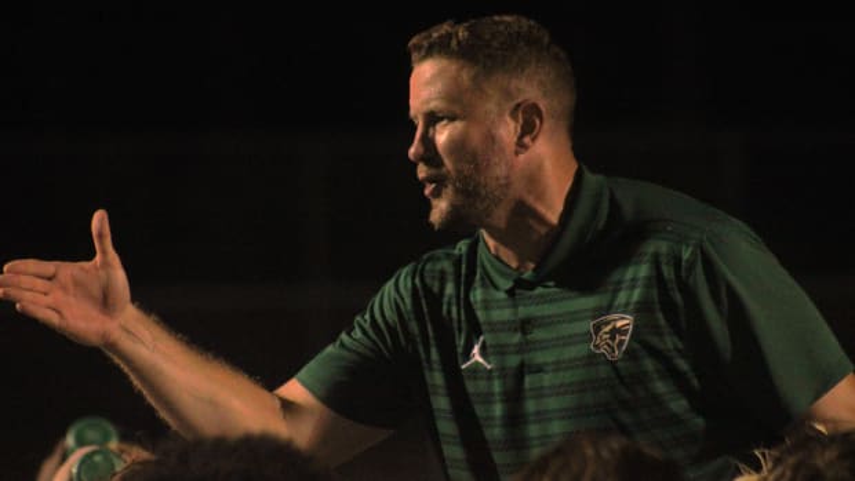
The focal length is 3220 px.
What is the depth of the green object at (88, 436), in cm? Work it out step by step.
Edges: (64, 443), (118, 431)
True size ≈ 11.8 cm
Size in pixels = √((118 − 64)² + (443 − 431)²) = 55 px
Depth = focal length × true size ÷ size in pixels = 3220 × 11.8 ÷ 55 = 690.8 cm
